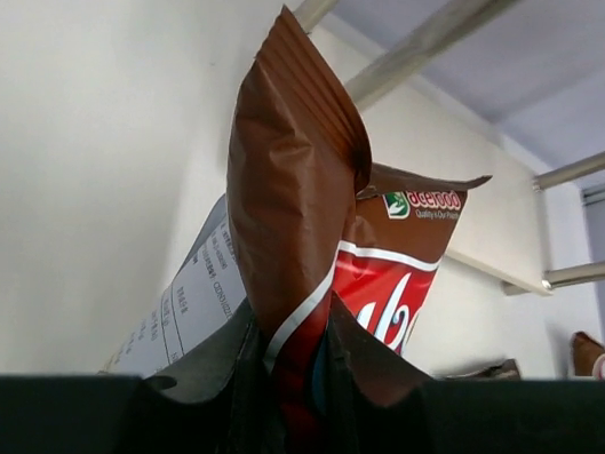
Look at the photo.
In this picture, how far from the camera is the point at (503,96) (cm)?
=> Maybe 76.6 centimeters.
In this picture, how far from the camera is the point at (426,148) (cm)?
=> Maybe 54.5 centimeters.
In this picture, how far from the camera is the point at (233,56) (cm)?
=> Maybe 49.5 centimeters.
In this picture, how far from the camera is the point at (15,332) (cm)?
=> Maybe 30.8 centimeters.
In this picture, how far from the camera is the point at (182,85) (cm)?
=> Maybe 44.6 centimeters.
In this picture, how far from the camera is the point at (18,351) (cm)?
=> Maybe 30.6 centimeters.
